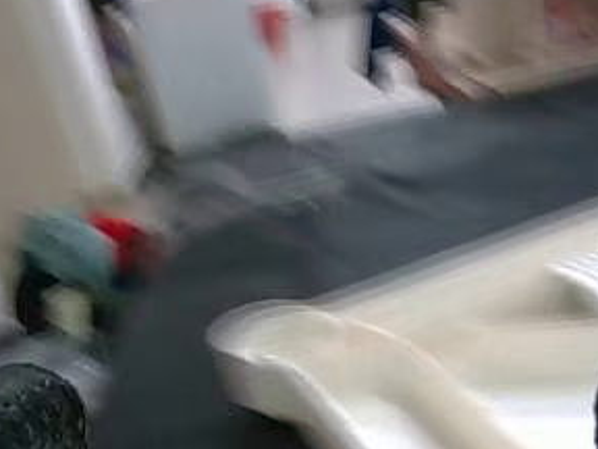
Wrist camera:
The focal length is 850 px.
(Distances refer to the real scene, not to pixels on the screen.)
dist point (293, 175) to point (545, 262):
38.0 cm.
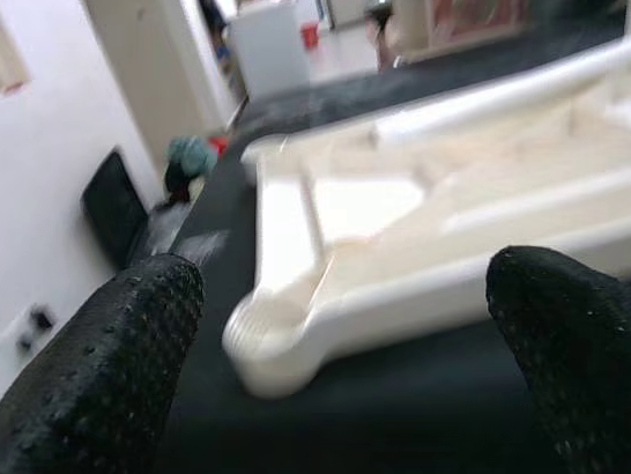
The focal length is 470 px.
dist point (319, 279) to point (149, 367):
21.5 cm.
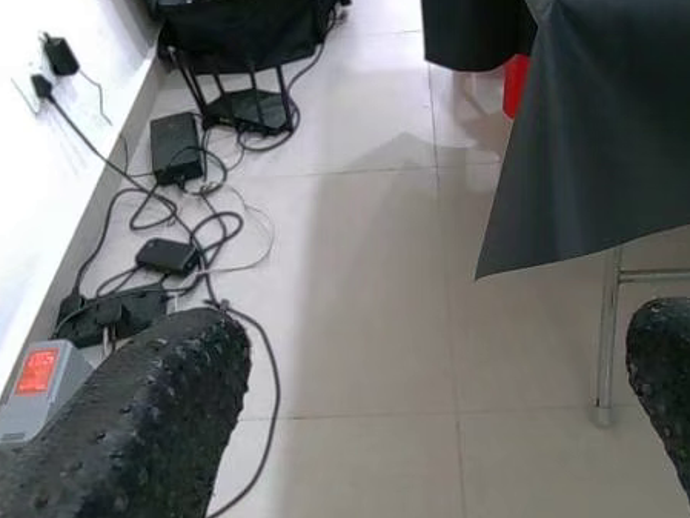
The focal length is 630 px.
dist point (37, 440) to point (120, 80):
141.6 cm.
